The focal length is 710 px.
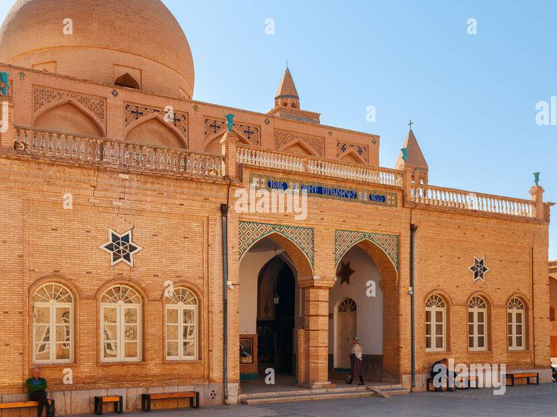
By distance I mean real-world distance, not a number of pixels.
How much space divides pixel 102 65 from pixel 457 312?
527 inches

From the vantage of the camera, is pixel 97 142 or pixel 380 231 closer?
pixel 97 142

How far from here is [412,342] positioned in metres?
18.7

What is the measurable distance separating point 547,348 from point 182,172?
1339 centimetres

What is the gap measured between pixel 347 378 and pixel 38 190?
10046mm

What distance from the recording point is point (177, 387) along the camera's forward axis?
14774 mm

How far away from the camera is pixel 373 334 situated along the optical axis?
1957 centimetres

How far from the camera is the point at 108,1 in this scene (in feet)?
76.1

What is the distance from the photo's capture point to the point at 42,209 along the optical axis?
13.8 meters

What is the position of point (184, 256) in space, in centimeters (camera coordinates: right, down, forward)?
(-206, 105, 1534)

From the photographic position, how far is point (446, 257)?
19.9 m

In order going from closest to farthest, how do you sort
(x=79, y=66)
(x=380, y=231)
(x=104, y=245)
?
(x=104, y=245), (x=380, y=231), (x=79, y=66)

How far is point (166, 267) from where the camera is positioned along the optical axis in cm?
1506

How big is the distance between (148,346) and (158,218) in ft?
8.90

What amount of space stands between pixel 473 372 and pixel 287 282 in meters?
6.13

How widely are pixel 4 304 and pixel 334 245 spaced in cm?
811

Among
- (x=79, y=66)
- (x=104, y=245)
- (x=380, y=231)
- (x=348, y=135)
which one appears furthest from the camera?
(x=348, y=135)

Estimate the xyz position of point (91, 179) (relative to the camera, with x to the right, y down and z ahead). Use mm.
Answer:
(-3798, -578, 14293)

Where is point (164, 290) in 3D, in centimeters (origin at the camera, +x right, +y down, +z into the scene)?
(-244, 176, 1494)

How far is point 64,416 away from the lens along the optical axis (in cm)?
1330

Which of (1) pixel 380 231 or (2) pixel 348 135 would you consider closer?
(1) pixel 380 231

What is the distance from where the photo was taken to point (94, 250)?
14.2 meters

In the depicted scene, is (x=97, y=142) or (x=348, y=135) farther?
(x=348, y=135)
